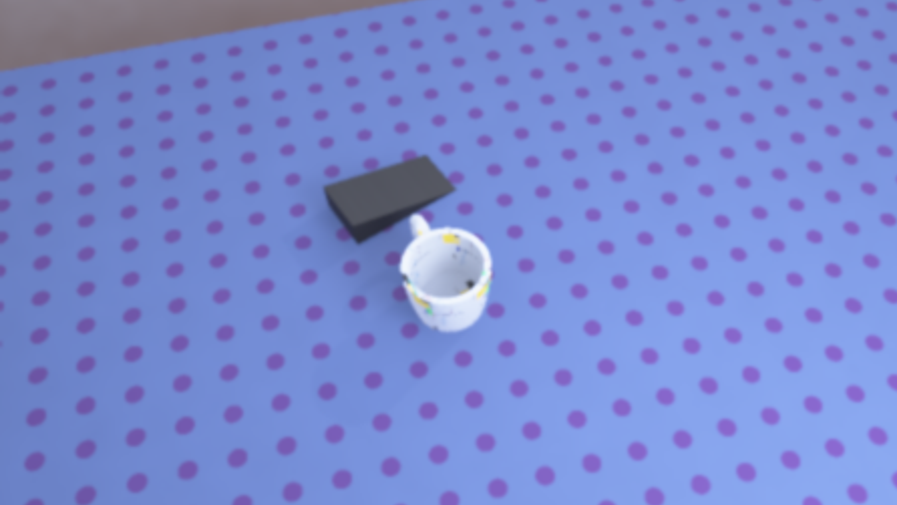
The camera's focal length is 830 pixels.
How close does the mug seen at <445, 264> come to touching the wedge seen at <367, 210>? 0.031 m.
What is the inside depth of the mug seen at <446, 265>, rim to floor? 0.054 m.
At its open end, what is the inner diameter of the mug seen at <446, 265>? 0.065 m.
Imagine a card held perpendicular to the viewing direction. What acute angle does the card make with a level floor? 34°.
